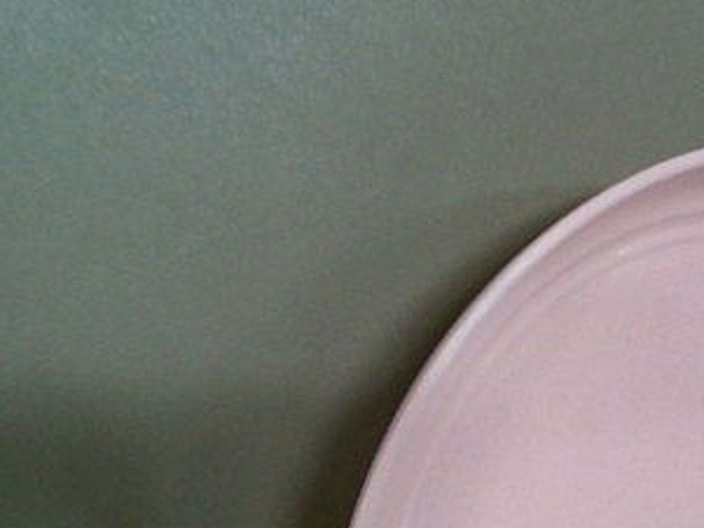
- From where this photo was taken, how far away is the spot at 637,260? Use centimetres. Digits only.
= 18.6
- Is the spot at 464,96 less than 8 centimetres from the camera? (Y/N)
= N
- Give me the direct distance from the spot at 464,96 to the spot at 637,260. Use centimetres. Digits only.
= 5.1
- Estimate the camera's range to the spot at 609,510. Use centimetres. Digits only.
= 18.9
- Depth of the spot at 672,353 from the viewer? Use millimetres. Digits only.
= 192
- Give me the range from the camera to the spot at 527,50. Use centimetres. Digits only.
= 18.3
